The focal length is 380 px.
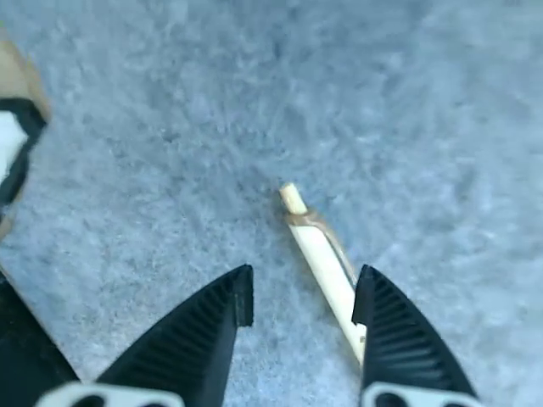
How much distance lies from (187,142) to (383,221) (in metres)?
0.08

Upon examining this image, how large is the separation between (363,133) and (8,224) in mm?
135

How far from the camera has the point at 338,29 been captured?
0.12 m

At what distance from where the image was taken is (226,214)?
0.14 m

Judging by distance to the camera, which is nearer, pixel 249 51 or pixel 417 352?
pixel 417 352

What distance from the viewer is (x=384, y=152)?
0.13 meters

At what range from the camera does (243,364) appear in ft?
0.54

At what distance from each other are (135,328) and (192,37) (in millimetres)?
116

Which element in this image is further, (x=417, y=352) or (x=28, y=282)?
(x=28, y=282)

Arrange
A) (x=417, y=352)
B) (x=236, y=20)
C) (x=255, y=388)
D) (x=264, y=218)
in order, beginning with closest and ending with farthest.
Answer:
(x=417, y=352), (x=236, y=20), (x=264, y=218), (x=255, y=388)

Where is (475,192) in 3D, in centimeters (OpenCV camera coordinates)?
(6.9, -0.4, 13.7)

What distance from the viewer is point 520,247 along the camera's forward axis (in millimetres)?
144

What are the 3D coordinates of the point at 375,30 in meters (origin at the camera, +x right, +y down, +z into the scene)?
(0.029, -0.054, 0.120)

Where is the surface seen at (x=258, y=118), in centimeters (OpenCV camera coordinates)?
(-0.8, -2.9, 13.0)

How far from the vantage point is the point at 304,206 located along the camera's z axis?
0.14m

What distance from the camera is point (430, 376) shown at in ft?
0.27

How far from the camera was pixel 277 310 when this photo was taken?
15.5cm

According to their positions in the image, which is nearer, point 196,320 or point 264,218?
point 196,320

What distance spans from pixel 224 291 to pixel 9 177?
0.281 ft

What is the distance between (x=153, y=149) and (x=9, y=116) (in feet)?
0.15

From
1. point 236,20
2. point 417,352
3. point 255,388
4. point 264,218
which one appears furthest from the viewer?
point 255,388

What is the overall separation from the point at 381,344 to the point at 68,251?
0.12 m

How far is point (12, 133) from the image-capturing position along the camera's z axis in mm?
125
